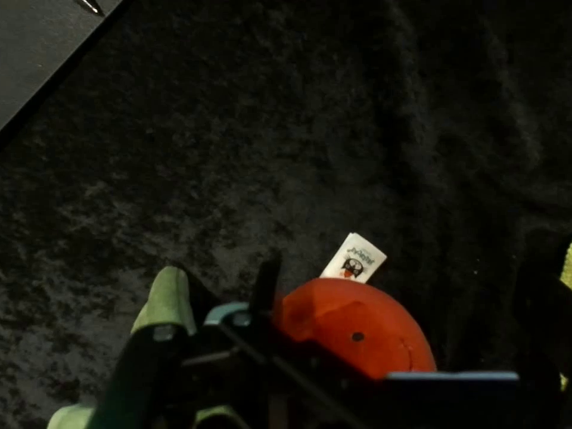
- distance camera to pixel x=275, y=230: 215 mm.
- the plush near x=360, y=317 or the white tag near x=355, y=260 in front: The plush.
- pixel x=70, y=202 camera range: 246 mm.
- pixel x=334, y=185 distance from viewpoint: 208 mm.
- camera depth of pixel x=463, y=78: 193 mm.
